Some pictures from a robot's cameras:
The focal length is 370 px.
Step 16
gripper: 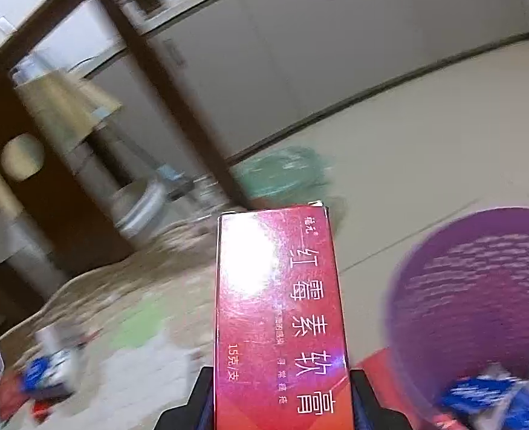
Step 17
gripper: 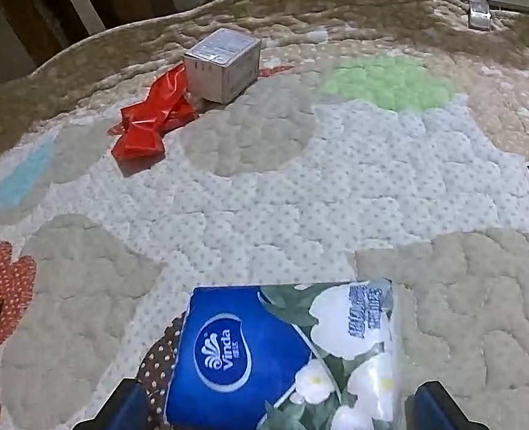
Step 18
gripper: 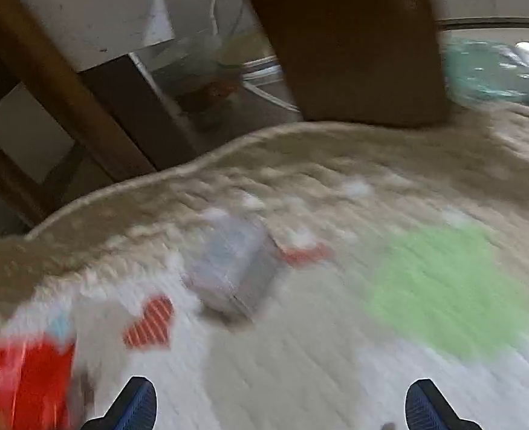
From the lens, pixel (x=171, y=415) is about 18.1cm away.
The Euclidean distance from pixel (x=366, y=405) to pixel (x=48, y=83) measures 25.8cm.
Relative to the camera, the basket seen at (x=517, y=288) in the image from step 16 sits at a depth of 30.8cm.
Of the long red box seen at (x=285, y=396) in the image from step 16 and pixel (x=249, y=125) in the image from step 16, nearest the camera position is the long red box seen at (x=285, y=396) in the image from step 16.
